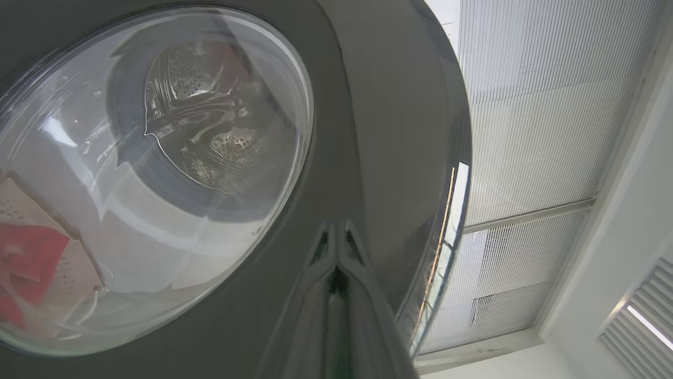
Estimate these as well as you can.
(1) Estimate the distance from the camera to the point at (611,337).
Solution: It's 6.2 feet away.
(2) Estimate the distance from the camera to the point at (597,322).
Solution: It's 6.5 feet away.
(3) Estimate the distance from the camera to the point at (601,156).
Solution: It's 5.8 feet away.
